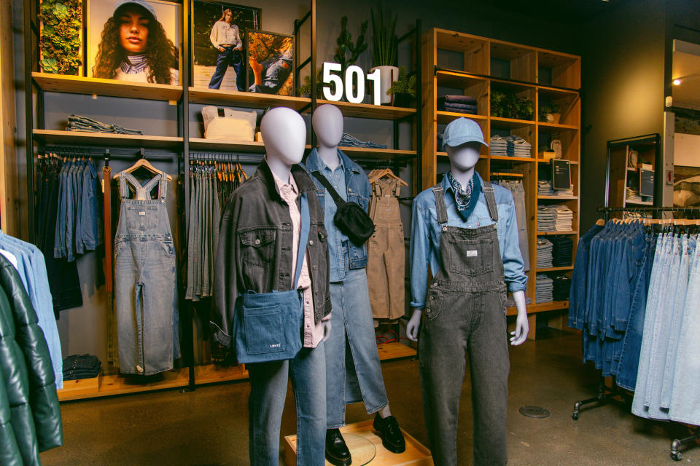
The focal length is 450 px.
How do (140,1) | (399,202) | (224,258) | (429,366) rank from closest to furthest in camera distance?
(224,258)
(429,366)
(140,1)
(399,202)

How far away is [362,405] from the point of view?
350 centimetres

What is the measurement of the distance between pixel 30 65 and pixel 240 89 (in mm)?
1532

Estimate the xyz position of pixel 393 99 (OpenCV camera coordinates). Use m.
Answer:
(0.43, -1.32, 4.50)

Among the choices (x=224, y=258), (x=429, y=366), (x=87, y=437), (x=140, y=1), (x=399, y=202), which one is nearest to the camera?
(x=224, y=258)

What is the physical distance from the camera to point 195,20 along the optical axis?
13.1 ft

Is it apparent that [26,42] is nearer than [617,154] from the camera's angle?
Yes

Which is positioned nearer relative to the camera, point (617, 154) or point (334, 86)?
point (334, 86)

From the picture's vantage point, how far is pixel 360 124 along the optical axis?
15.7 feet

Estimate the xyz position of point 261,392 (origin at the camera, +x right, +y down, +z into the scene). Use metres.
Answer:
(-0.34, 0.62, 1.76)

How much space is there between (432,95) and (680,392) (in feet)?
10.5

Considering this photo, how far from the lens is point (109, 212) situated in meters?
3.55

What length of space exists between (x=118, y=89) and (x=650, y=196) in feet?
17.5

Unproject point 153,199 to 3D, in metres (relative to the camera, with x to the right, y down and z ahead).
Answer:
(-1.52, -0.26, 3.51)

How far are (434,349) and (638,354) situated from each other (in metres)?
1.67

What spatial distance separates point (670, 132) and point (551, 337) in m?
2.57

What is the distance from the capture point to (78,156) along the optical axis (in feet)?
12.1

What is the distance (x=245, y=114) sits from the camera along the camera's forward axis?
3889 millimetres

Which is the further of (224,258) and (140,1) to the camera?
(140,1)

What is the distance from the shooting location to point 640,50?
5.07 meters

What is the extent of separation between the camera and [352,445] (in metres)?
2.48

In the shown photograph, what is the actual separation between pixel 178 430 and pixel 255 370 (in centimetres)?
162

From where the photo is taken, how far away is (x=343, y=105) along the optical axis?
422 cm
